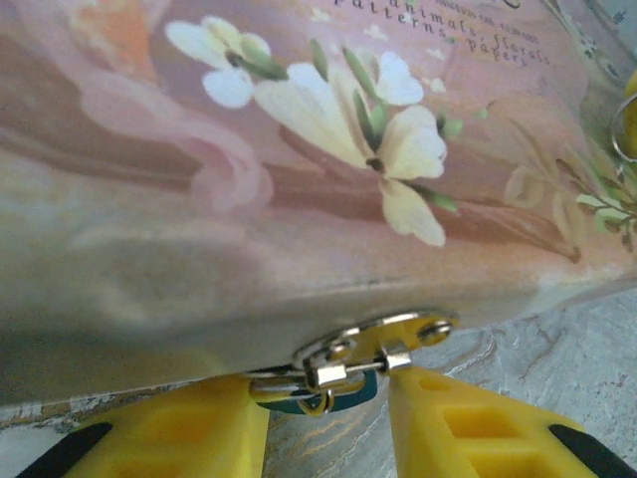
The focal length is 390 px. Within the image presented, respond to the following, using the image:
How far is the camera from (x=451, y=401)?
0.232 ft

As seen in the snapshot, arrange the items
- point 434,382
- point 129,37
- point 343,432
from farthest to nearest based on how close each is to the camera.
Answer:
1. point 343,432
2. point 434,382
3. point 129,37

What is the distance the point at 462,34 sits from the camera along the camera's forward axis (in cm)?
7.3

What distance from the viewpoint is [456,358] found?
0.489 feet

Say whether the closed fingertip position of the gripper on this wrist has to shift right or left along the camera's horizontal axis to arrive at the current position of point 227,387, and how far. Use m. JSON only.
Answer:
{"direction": "left", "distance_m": 0.020}

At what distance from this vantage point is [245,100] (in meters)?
0.04

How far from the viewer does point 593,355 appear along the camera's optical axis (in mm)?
188

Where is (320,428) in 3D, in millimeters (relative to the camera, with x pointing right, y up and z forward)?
(-1, -56, 115)

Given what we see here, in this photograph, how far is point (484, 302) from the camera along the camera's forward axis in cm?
5.0

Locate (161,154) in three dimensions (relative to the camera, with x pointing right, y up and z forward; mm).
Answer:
(-14, 8, 35)

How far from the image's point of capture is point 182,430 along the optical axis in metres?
0.07

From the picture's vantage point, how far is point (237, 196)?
0.119 ft

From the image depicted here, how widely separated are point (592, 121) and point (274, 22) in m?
0.07

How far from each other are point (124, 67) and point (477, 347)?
0.16m

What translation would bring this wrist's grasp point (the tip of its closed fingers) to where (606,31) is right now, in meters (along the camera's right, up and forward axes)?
(0.086, 0.099, 0.026)

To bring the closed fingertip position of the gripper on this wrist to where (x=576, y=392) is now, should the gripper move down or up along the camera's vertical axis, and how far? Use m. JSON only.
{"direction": "down", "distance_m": 0.033}

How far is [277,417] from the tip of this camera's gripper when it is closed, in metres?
0.03

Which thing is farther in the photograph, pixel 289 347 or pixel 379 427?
pixel 379 427

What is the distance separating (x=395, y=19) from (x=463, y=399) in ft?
0.22

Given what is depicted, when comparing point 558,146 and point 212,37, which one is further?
point 558,146

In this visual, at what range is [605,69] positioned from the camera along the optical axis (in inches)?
4.05

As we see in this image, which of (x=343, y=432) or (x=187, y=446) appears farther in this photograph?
(x=343, y=432)

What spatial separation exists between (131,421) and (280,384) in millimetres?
25

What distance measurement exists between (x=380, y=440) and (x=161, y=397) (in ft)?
0.25

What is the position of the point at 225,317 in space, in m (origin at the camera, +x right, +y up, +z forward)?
(-0.009, -0.007, 0.035)

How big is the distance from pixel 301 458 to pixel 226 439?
58mm

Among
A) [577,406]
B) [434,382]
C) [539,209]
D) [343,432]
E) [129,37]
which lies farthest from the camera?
[577,406]
